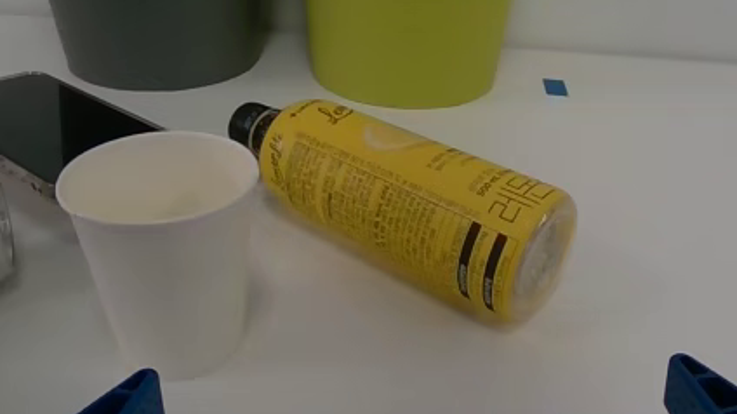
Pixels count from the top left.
- Suppose a camera move to centre the yellow bottle located at (482, 239) is too small. Which side of centre will the yellow bottle located at (482, 239) still be on, left or right?
= right
- If the arm must stay on the far side of the yellow bottle located at (482, 239) from the white paper cup, which side of the yellow bottle located at (482, 239) should it be on, right or left?
= right
- Would the white paper cup survive a crop that discards the left half of the image?
= no
